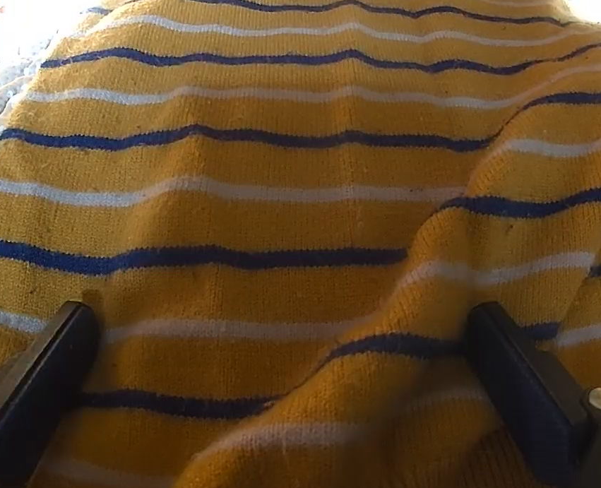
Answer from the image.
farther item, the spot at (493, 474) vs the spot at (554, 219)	the spot at (554, 219)
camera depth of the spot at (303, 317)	4 in
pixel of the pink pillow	pink pillow not visible
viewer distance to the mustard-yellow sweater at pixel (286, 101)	6 in
